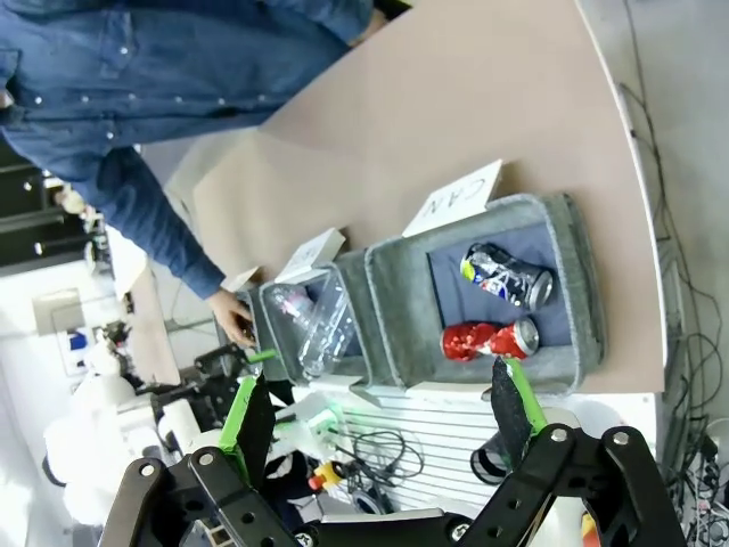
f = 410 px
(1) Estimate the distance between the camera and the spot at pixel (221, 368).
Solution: around 48.7 cm
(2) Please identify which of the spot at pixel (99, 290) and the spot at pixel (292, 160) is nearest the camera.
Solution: the spot at pixel (292, 160)
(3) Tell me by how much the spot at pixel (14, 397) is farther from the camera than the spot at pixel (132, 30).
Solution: around 351.4 cm
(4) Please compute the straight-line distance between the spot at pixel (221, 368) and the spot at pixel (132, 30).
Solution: around 48.8 cm
